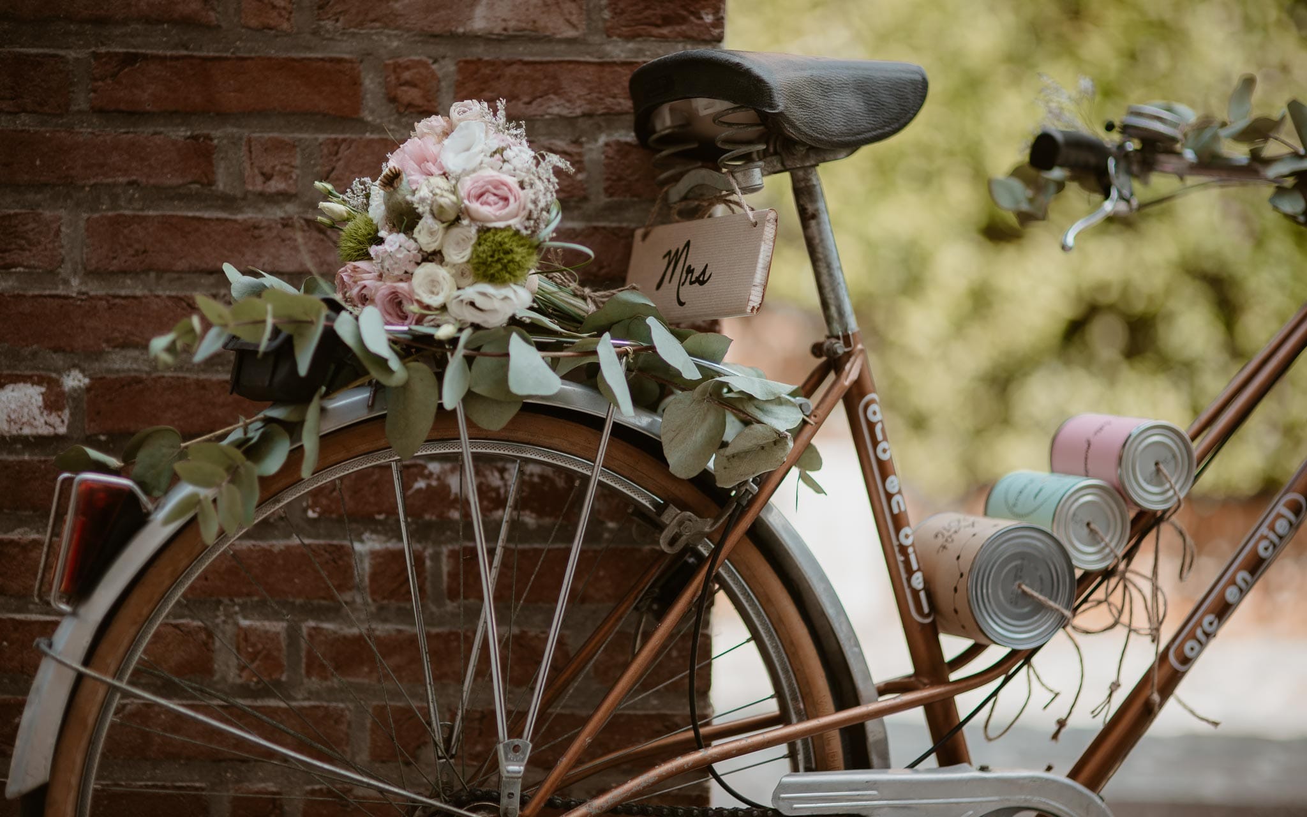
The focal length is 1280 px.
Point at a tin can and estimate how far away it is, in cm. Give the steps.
Pixel: (995, 578)
Edges: (912, 536), (1066, 622)
Size in pixels = sqrt((1066 - 912)^2 + (622 - 536)^2) = 176 px
Actual size: about 14.0 cm
Distance = focal length * actual size / size in pixels = 1280 * 14.0 / 176 = 101.8 cm
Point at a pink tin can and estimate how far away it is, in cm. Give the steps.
Pixel: (1127, 456)
Edges: (1053, 437), (1193, 473)
Size in pixels = sqrt((1193 - 1053)^2 + (473 - 437)^2) = 145 px
Actual size: about 12.1 cm
Distance = focal length * actual size / size in pixels = 1280 * 12.1 / 145 = 106.8 cm
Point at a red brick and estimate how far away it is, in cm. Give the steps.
Pixel: (224, 83)
Edges: (90, 80), (360, 85)
Size in pixels = sqrt((360 - 90)^2 + (85 - 80)^2) = 270 px
Actual size: about 23.9 cm
Distance = focal length * actual size / size in pixels = 1280 * 23.9 / 270 = 113.3 cm
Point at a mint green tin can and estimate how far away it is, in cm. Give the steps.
Pixel: (1066, 512)
Edges: (995, 482), (1127, 536)
Size in pixels = sqrt((1127 - 995)^2 + (536 - 482)^2) = 143 px
Actual size: about 11.8 cm
Distance = focal length * actual size / size in pixels = 1280 * 11.8 / 143 = 105.6 cm
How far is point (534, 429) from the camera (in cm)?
94.3
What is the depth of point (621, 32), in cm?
115.1
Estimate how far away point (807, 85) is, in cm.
95.4
